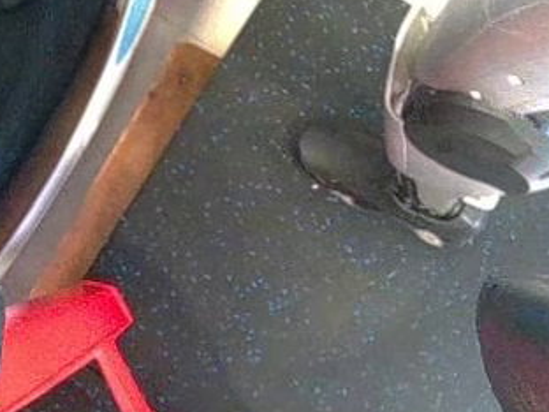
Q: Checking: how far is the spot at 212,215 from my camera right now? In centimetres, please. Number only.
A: 69.5
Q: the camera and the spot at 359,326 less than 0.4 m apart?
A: no
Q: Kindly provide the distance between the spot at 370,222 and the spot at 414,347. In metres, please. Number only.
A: 0.125
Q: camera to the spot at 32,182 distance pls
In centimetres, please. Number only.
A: 62.9
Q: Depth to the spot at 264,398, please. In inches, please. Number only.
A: 26.6
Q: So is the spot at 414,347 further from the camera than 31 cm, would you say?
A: yes
